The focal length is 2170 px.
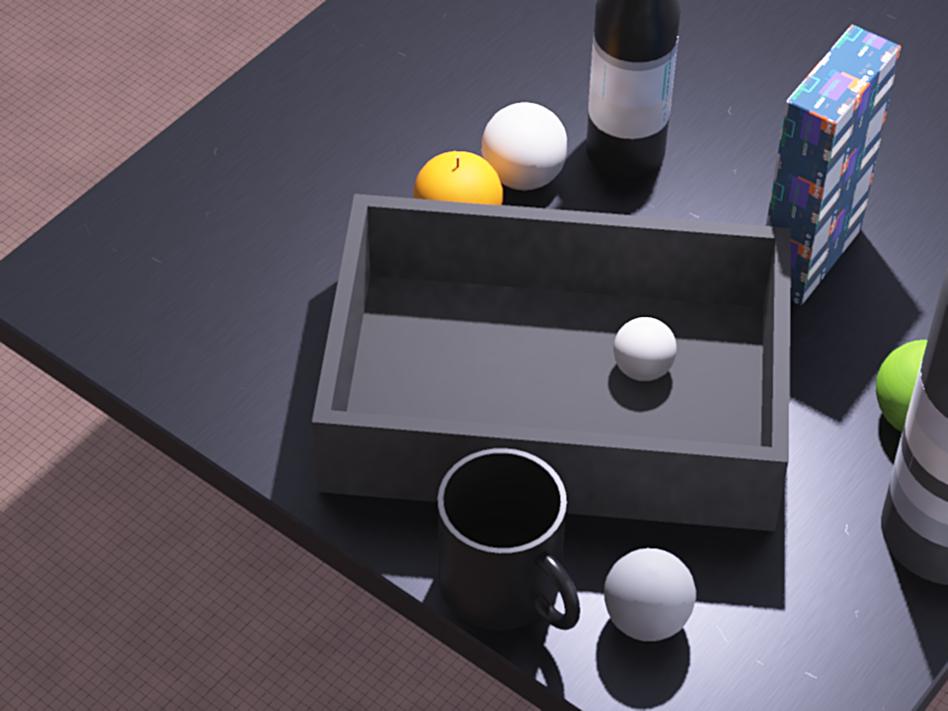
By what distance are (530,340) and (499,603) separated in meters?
0.238

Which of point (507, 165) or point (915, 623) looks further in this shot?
point (507, 165)

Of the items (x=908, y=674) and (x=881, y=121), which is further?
(x=881, y=121)

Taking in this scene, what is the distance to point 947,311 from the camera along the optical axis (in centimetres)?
123.3

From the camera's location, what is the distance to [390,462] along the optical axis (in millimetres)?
1398

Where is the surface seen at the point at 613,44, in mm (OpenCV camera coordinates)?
(98, -217, 1523)

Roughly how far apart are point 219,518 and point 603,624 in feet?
2.803

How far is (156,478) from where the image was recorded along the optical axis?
2185mm

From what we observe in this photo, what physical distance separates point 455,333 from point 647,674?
298 mm

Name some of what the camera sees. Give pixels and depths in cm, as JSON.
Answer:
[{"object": "box", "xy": [830, 154], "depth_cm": 142.3}]

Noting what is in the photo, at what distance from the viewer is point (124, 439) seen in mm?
2215

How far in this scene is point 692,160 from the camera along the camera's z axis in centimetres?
162.9

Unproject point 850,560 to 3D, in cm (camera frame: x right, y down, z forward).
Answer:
(24.3, 13.2, 140.0)

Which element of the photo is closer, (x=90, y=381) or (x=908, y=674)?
(x=908, y=674)

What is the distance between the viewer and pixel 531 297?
5.041ft

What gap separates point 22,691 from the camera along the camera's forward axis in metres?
2.027

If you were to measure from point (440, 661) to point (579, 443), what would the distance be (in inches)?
28.85

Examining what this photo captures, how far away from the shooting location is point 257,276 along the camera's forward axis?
1.551m
